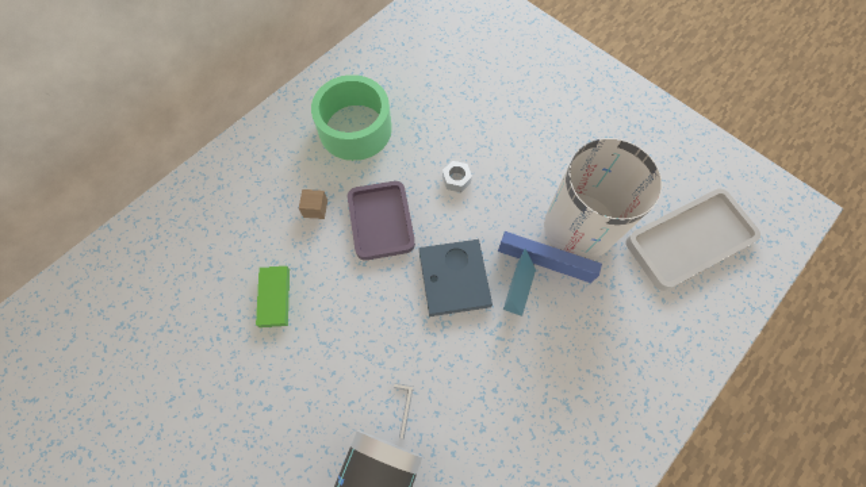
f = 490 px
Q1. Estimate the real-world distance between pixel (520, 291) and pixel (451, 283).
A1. 3.0 inches

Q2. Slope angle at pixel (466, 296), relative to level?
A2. 0°

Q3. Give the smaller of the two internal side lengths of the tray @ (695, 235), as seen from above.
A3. 2.5 inches

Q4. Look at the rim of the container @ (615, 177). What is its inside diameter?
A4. 3.5 inches

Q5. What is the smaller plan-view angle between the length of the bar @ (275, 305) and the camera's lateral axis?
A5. 86°

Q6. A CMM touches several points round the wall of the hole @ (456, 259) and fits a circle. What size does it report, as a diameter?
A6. 1.1 inches

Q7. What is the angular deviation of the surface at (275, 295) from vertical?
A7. 90°

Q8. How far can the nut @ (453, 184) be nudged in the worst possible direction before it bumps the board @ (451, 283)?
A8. 2.7 inches

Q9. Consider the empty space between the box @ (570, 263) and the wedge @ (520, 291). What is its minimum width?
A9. 0.2 inches

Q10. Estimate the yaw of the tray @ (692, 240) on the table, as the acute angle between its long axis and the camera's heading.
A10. 61°

